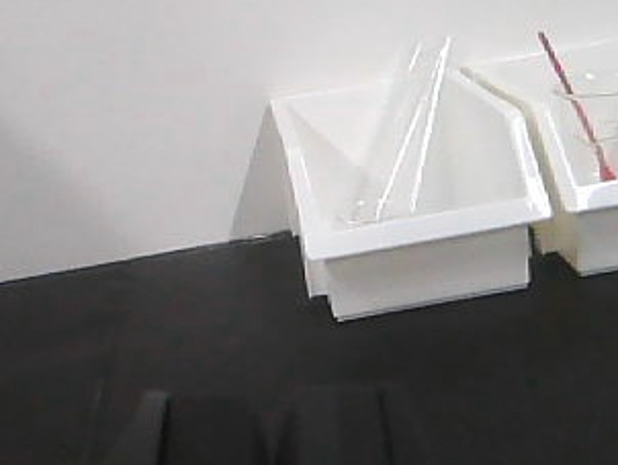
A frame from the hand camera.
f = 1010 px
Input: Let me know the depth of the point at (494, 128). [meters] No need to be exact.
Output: 0.68
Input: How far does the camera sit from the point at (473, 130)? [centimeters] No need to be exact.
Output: 72
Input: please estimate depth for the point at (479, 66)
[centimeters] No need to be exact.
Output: 83
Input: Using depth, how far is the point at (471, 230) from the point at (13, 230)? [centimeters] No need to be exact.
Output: 40
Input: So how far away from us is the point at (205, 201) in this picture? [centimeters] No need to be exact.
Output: 84
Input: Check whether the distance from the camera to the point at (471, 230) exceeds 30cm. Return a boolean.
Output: True
